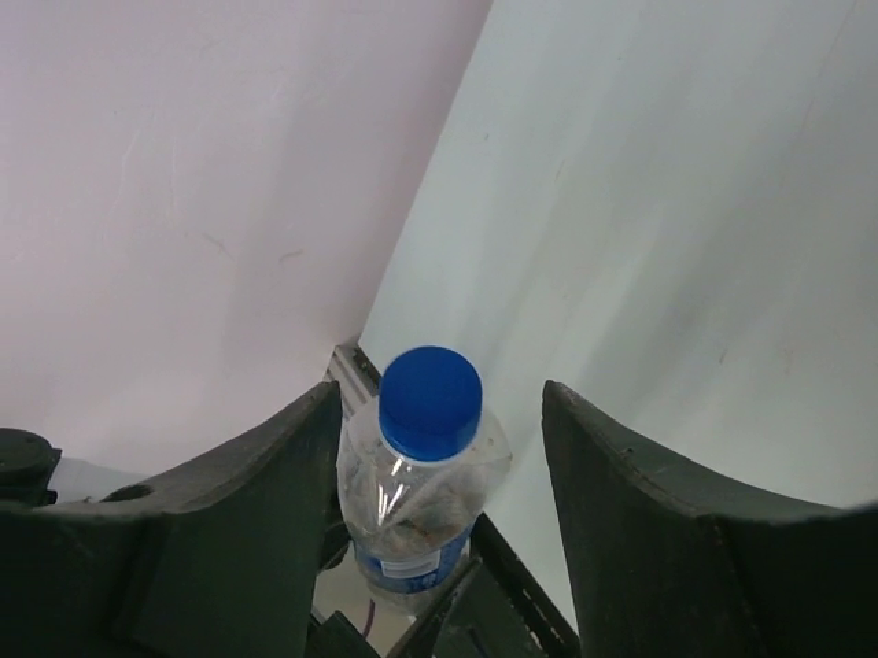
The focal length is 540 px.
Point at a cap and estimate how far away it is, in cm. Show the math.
Location: (431, 387)
Edges: (430, 346), (430, 461)
Apparent span = 461 - 346 = 115 px
Physical span ≈ 3.3 cm
Distance = focal length × physical span / apparent span = 540 × 3.3 / 115 = 15.5 cm
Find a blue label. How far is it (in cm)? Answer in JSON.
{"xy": [401, 576], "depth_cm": 24.0}
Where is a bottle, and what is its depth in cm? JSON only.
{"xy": [425, 455], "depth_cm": 15.2}
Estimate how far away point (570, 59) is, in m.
0.53
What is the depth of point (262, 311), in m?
0.76
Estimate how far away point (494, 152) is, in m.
0.60
